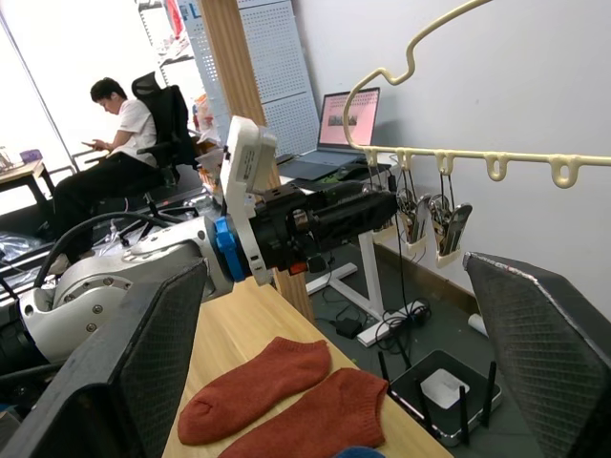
Compare the point at [223, 17] with the point at [569, 300]: which one is closer to the camera? Answer in a sentence.

Comparing the point at [223, 17] and the point at [569, 300], the smaller distance from the camera belongs to the point at [569, 300].

Find the distance between the point at [113, 285] and the point at [569, 300]. Answer in a sentence.

A string stretched from the point at [113, 285] to the point at [569, 300] would measure 25.1 cm.

Estimate depth: the point at [384, 221]. Answer in a sentence.

The estimated depth of the point at [384, 221] from the camera is 29.2 cm.

Estimate how far from the lens the point at [113, 285] is. Answer in a sentence.

The distance between the lens and the point at [113, 285] is 24.5 cm.

Let me know whether the point at [183, 282] is farther from the camera than 5 cm. (Y/N)

Y.

How far into the scene is the point at [368, 395], counting from the camera? Answer in a sentence.

Along the camera's viewing axis, the point at [368, 395] is 38.8 cm out.

i need the depth for the point at [87, 332]
Answer in a sentence.

Measured from the camera, the point at [87, 332] is 24.4 cm away.

